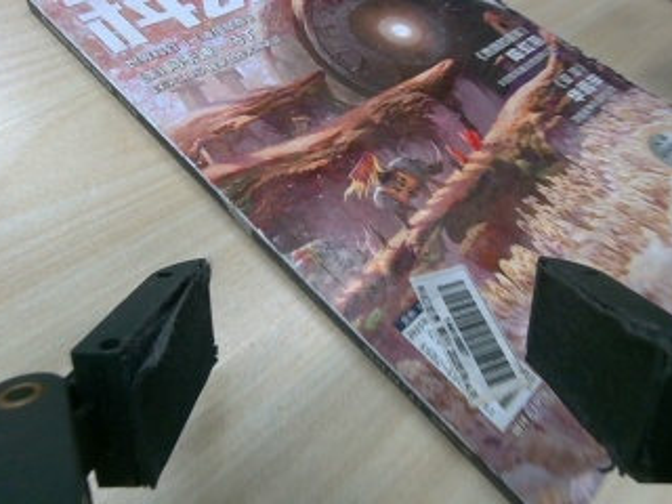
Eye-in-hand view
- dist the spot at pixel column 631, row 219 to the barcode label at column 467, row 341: 3.4 inches.
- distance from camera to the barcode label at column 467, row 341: 5.0 inches.
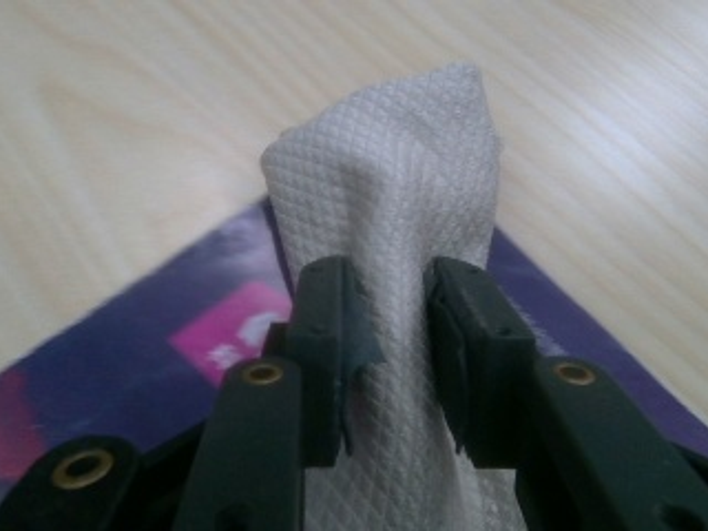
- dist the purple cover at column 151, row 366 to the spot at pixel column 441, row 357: 2.5 inches.
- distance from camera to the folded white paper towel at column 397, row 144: 3.9 inches.
